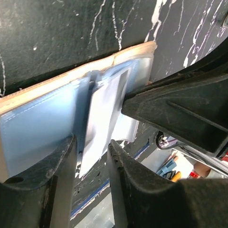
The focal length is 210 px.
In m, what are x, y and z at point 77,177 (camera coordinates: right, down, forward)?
(-0.040, 0.068, 0.218)

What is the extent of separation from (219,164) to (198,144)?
2.223 feet

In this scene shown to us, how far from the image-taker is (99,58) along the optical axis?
0.444 feet

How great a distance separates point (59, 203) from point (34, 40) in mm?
71

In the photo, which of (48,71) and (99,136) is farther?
(99,136)

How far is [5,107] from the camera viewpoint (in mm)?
90

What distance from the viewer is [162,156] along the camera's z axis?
0.699 meters

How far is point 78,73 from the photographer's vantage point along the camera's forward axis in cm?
12.2

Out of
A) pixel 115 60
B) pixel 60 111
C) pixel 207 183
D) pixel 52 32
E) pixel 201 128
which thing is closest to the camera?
pixel 207 183

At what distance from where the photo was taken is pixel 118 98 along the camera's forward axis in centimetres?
16.2

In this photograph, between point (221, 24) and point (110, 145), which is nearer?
point (110, 145)

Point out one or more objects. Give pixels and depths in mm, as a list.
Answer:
- open card holder (32,128): 109 mm
- pale card (105,102): 146 mm

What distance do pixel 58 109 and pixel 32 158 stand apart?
1.34 inches

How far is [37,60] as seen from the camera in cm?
9.6

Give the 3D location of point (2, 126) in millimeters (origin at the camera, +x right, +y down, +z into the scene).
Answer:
(-53, 6, 93)

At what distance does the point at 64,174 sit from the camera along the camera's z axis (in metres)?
0.092

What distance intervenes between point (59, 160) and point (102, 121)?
67 millimetres

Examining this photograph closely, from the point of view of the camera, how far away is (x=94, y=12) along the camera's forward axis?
11.1 centimetres
